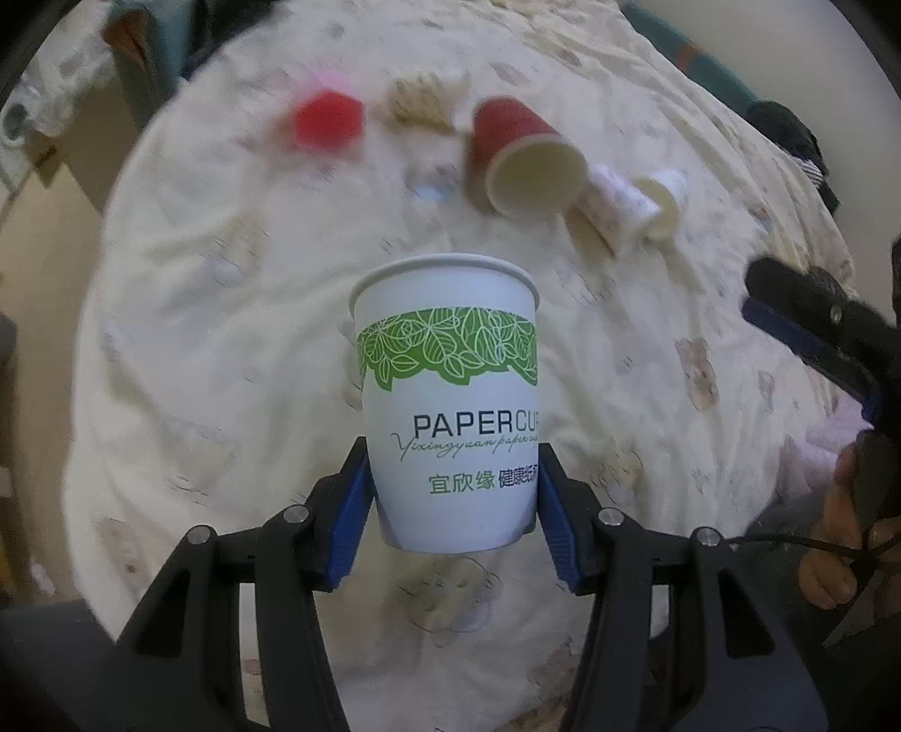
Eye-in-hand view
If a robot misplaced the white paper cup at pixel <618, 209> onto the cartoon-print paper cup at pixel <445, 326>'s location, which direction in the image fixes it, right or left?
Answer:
right
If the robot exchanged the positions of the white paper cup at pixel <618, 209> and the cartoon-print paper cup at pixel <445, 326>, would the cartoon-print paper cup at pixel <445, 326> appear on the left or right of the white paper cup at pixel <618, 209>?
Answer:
right
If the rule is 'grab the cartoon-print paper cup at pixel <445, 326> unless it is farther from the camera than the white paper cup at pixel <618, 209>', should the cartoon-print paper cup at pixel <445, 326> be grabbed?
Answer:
yes
